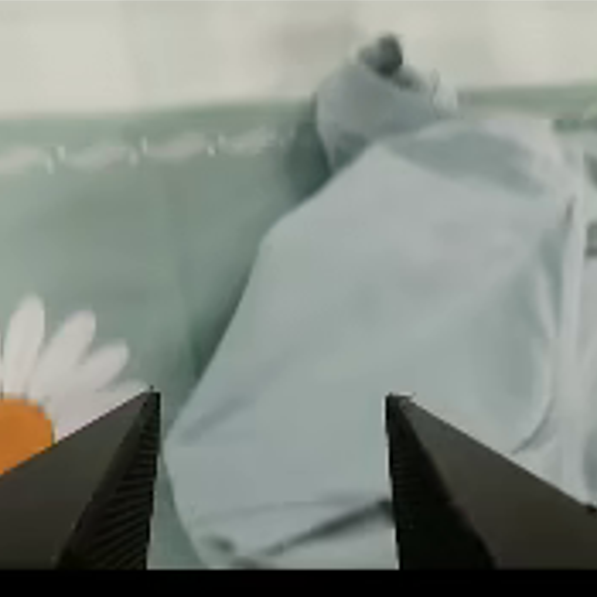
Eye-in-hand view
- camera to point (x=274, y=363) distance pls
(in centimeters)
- 35.3 cm
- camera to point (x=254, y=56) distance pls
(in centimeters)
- 36.9 cm
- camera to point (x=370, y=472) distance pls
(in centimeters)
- 36.4 cm
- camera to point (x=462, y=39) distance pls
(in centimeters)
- 42.1 cm
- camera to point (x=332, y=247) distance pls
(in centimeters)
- 36.7 cm
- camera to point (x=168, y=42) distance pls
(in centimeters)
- 35.2 cm
